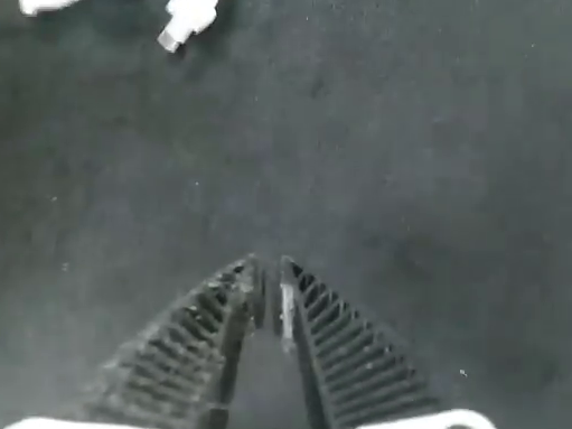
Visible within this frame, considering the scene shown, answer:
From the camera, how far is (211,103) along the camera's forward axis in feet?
0.716

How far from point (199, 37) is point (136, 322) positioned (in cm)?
12.2

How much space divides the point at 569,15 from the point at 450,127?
0.287 ft

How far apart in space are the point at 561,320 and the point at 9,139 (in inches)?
10.33

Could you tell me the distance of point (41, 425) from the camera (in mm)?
78

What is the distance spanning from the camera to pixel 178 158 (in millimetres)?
216

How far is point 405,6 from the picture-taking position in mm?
234

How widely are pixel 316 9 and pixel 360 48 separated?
0.087 ft

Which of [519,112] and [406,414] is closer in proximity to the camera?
[406,414]

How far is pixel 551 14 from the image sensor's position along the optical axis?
24.8 centimetres

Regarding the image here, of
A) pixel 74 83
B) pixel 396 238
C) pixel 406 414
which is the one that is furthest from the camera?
pixel 396 238

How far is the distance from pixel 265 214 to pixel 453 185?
91 millimetres

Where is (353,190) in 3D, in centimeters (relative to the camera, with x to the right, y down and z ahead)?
(3.1, -1.1, 23.0)

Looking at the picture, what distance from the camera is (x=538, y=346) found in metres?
0.247

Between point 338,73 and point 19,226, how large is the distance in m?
0.148

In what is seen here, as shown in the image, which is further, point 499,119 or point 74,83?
point 499,119

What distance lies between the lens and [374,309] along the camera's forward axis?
9.13 inches

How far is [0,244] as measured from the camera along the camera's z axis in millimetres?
203

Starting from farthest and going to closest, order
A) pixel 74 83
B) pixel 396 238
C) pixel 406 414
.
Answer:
pixel 396 238
pixel 74 83
pixel 406 414

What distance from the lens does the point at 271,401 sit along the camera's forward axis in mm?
223

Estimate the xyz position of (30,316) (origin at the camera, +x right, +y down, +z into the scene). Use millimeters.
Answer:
(-101, 40, 205)

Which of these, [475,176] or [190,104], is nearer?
[190,104]

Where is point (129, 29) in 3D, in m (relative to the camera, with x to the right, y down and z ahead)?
(-0.065, -0.076, 0.212)
